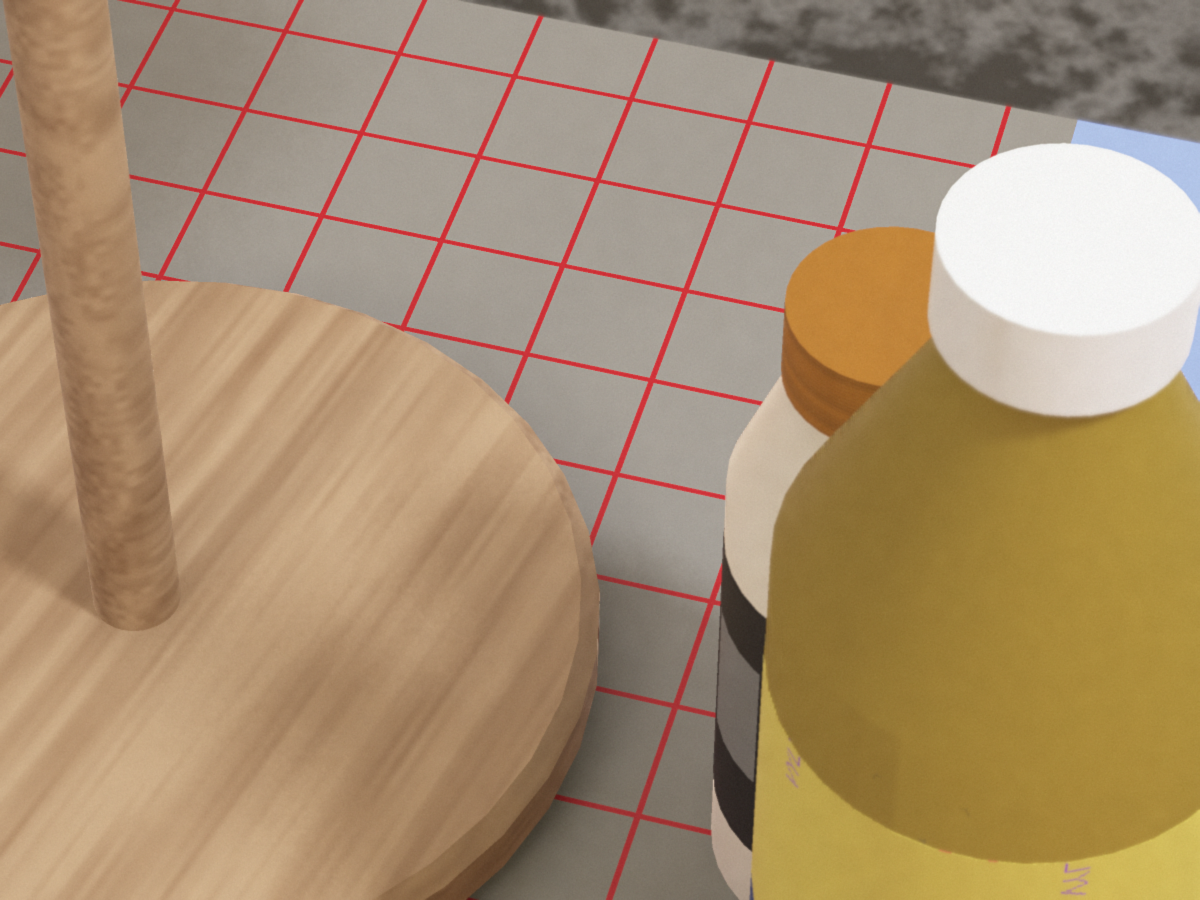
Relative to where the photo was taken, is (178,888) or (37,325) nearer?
(178,888)

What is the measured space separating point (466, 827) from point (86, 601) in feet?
0.251

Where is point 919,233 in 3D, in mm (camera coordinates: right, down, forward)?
(43, -29, 509)

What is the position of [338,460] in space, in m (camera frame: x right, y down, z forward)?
(-0.043, 0.002, 0.622)

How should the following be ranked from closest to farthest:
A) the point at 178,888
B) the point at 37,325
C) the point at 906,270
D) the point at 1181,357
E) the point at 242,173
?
the point at 1181,357 → the point at 906,270 → the point at 178,888 → the point at 37,325 → the point at 242,173

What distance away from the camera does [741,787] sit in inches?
22.02

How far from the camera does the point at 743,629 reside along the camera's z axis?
534 mm

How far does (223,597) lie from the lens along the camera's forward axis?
0.602 m

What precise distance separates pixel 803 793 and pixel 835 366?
0.061 metres

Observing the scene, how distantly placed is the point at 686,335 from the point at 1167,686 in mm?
236

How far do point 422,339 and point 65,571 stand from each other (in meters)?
0.087

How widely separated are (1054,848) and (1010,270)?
0.077m

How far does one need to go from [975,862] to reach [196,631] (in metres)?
0.185

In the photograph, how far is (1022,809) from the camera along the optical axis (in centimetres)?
44.1

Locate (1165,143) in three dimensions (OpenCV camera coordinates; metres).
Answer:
(0.105, -0.057, 0.694)

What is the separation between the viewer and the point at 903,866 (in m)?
0.456

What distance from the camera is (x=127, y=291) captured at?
54.3cm

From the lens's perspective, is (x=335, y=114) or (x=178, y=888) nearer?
(x=178, y=888)

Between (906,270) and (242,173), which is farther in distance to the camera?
(242,173)

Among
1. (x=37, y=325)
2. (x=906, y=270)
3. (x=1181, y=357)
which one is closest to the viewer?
(x=1181, y=357)

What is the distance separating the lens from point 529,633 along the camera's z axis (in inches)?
23.51

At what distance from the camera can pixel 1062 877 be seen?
1.481 feet

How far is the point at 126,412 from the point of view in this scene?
560 millimetres
